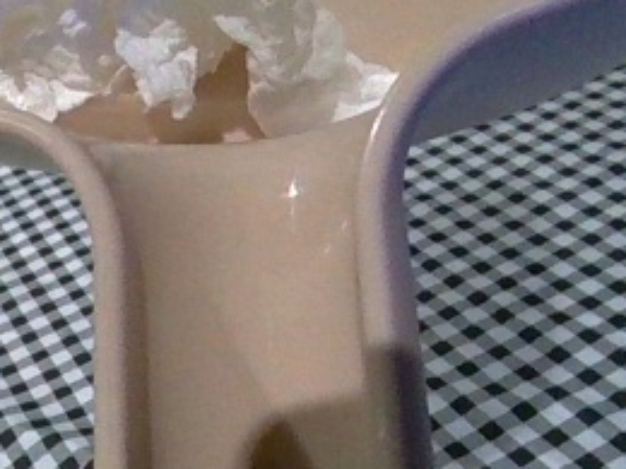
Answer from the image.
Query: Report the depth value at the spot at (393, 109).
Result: ~3.4 inches
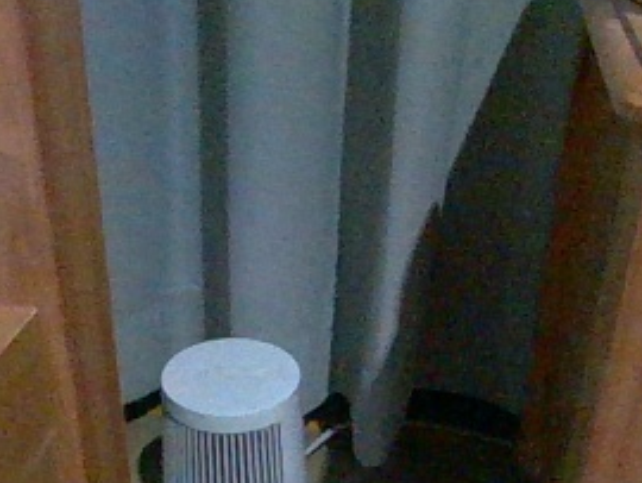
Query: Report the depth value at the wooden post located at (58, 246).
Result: ~15.8 inches
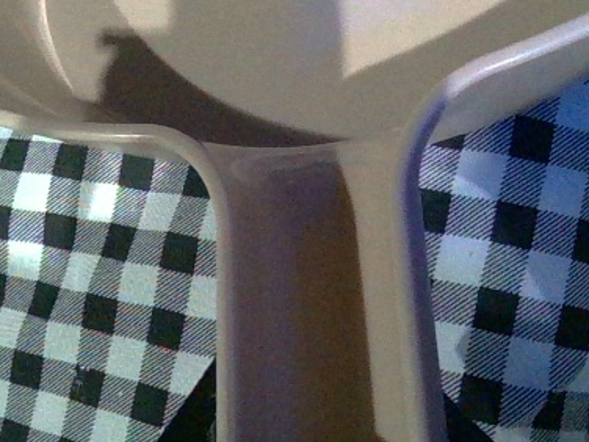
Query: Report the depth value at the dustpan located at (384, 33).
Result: ~6.4 inches
